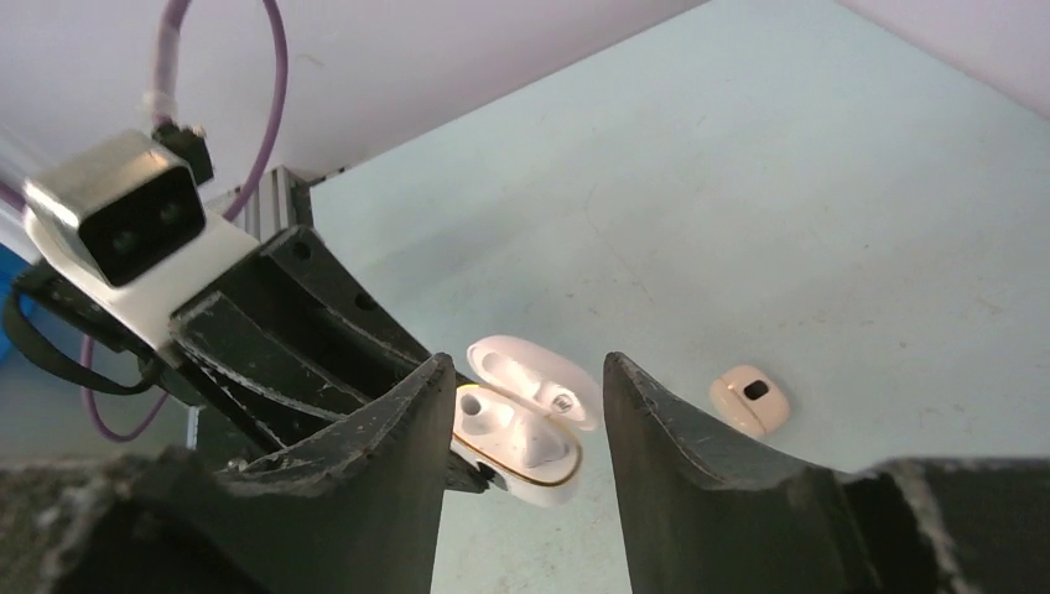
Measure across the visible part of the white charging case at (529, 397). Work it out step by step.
Real span ≈ 4.8 cm
Edge pixels: (498, 484), (547, 351)
Apparent span = √((547 − 498)² + (484 − 351)²) = 142 px
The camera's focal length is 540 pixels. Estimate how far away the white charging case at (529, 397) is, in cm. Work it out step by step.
Depth = focal length × real span / apparent span = 540 × 4.8 / 142 = 18.3 cm
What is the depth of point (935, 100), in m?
0.524
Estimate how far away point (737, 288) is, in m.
0.467
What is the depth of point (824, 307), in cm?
43.5
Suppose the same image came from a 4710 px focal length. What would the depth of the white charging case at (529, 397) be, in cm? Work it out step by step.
Depth = focal length × real span / apparent span = 4710 × 4.8 / 142 = 159.2 cm
